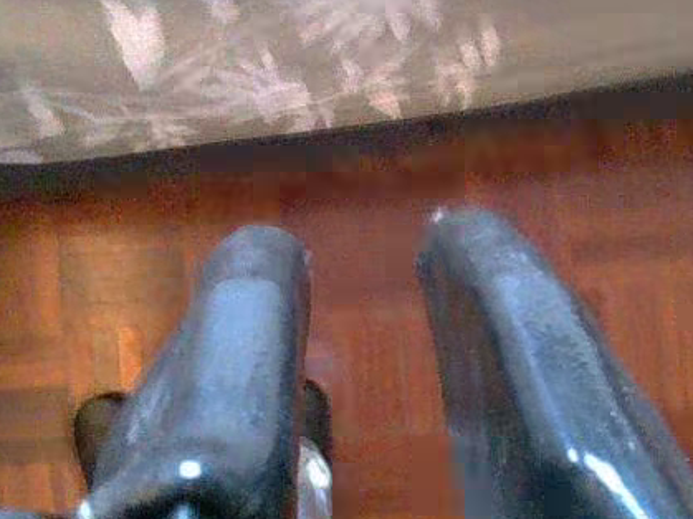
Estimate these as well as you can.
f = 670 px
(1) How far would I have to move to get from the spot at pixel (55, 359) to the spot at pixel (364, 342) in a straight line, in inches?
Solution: around 12.6 in
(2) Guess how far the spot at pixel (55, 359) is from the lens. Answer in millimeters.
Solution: around 681 mm
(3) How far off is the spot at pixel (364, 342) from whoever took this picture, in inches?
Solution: around 25.6 in
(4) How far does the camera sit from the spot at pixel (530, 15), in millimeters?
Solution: around 333 mm
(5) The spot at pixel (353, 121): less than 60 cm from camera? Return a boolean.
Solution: true
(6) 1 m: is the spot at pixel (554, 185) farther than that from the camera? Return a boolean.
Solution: false
